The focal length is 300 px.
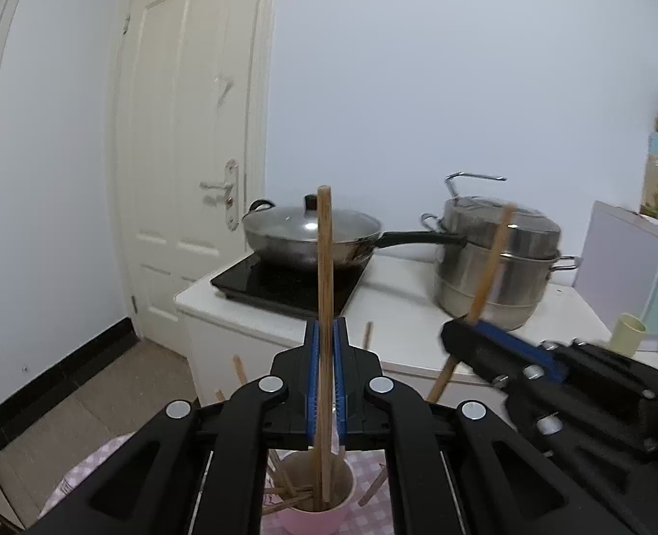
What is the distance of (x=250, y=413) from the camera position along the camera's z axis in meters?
0.068

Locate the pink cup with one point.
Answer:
[317,517]

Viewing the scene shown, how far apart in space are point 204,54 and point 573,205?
136.7 cm

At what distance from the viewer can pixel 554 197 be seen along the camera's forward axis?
68.5 centimetres

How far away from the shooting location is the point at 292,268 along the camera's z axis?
613 millimetres

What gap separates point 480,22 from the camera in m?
0.561

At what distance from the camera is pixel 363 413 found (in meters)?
0.073

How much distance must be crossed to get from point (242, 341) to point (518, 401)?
20.61 inches

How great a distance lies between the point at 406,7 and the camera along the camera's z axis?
609mm

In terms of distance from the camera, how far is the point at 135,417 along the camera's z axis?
1.008m

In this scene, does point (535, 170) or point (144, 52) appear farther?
point (144, 52)

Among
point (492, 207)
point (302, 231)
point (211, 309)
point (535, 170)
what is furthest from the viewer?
point (535, 170)

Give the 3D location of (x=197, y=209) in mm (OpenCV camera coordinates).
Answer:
(-515, -221, 1077)

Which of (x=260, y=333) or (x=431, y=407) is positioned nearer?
(x=431, y=407)

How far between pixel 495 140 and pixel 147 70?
1.386 m

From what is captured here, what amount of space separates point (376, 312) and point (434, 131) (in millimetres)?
530

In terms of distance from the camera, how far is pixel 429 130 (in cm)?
74.2

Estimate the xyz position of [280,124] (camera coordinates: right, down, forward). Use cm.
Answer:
(-15.3, -45.2, 86.3)
